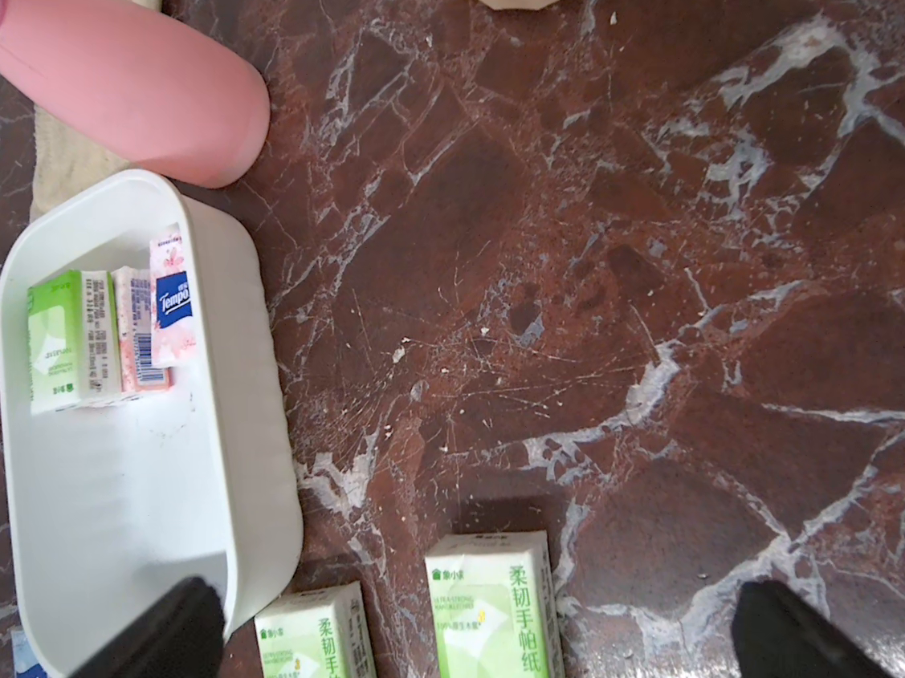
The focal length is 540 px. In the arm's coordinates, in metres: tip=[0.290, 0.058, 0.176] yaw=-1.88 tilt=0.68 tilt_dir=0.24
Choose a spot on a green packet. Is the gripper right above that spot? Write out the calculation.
Green packet: pixel (487, 574)
Spot straight below the gripper: (622, 446)
Offset right in the picture ≈ -0.056 m
Offset up in the picture ≈ -0.051 m
Picture right, in the arm's axes = (cos(yaw), sin(yaw)) = (cos(-1.88), sin(-1.88)) = (-0.304, -0.953)
Picture up, in the arm's axes = (-sin(yaw), cos(yaw)) = (0.953, -0.304)
Move = offset right × picture right + offset up × picture up = -0.056 × (-0.304, -0.953) + (-0.051) × (0.953, -0.304) = (-0.032, 0.069) m
Goal = tip + move = (0.290, 0.058) + (-0.032, 0.069) = (0.258, 0.127) m
Length of the move = √((-0.032)² + 0.069²) = 0.076 m
Lined up (within 0.02 m)? 0.076 ≥ 0.02, so no
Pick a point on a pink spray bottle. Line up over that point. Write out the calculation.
Pink spray bottle: pixel (106, 62)
Spot straight below the gripper: (622, 446)
Offset right in the picture ≈ -0.231 m
Offset up in the picture ≈ 0.172 m
Picture right, in the arm's axes = (cos(yaw), sin(yaw)) = (cos(-1.88), sin(-1.88)) = (-0.304, -0.953)
Picture up, in the arm's axes = (-sin(yaw), cos(yaw)) = (0.953, -0.304)
Move = offset right × picture right + offset up × picture up = -0.231 × (-0.304, -0.953) + 0.172 × (0.953, -0.304) = (0.234, 0.168) m
Goal = tip + move = (0.290, 0.058) + (0.234, 0.168) = (0.524, 0.226) m
Length of the move = √(0.234² + 0.168²) = 0.288 m
Lined up before moving (within 0.02 m)? 0.288 ≥ 0.02, so no
